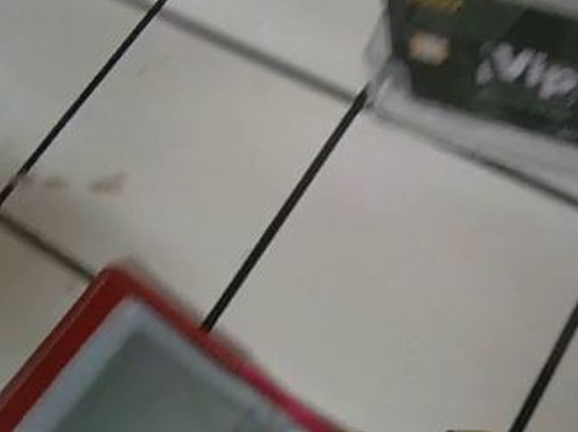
(1) Does the point at [566, 167] appear closer to the camera than the point at [139, 200] in this picture? (Y/N)
Solution: Y.
(2) What's the range from the camera to the point at [344, 360]? (in m)
Solution: 0.214
(3) Give the range difference of the point at [233, 52] relative to the point at [164, 340]. (in m)
Solution: 0.049
(4) Distance from the point at [164, 340] to the point at [566, 167]? (in m)
Solution: 0.137
